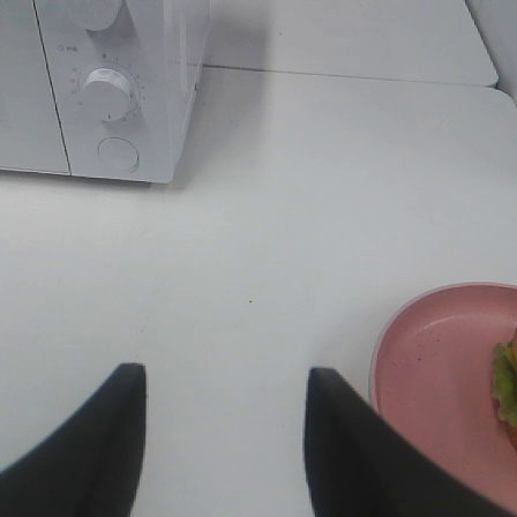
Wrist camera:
Input: how much do we shift the wrist sideways to center the fingers on the pink plate near x=433, y=371
Measure in m. Round it. Format: JSON Positive means left.
Output: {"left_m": -0.14}
Input: How far forward is the pink plate near x=433, y=371, measured from the fingertips along where the gripper points in m? Round it. Format: JSON
Output: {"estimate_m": 0.24}
